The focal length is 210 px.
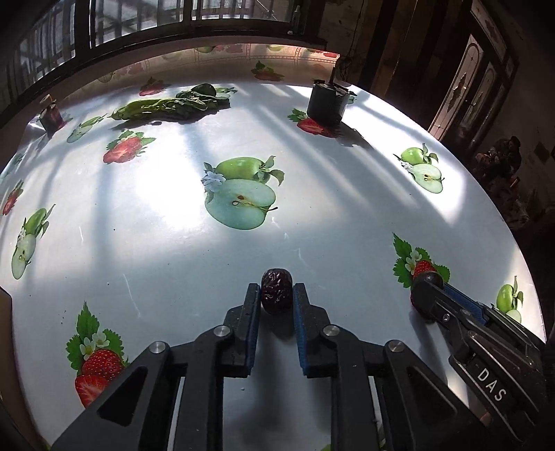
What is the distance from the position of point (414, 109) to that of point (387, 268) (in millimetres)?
1455

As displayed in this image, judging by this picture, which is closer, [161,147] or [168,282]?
[168,282]

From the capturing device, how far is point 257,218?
16.7 cm

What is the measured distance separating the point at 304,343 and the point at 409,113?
153.3 cm

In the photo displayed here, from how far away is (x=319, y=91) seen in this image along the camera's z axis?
0.25 m

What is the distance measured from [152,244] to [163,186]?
2.41 inches

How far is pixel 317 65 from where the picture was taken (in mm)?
425

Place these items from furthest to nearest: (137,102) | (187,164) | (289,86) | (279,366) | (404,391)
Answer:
1. (289,86)
2. (137,102)
3. (187,164)
4. (279,366)
5. (404,391)

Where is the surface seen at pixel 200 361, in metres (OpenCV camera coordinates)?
(-0.026, 0.044, 0.060)

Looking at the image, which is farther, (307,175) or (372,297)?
(307,175)

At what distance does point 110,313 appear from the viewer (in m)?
0.10

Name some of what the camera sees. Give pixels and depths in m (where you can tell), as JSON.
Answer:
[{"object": "round table", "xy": [330, 222], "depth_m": 0.175}, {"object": "black cylindrical motor", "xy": [326, 100], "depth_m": 0.257}, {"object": "small dark jar", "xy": [50, 112]}, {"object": "wrinkled dark red date", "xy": [276, 291], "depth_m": 0.120}]

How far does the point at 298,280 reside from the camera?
142mm

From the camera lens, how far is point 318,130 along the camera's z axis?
26.9 centimetres

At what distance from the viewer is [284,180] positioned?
19.6 centimetres

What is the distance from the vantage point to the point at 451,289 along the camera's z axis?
0.12 metres

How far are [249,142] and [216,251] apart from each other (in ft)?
0.47

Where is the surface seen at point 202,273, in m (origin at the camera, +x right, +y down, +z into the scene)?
(-0.049, 0.027, 0.135)
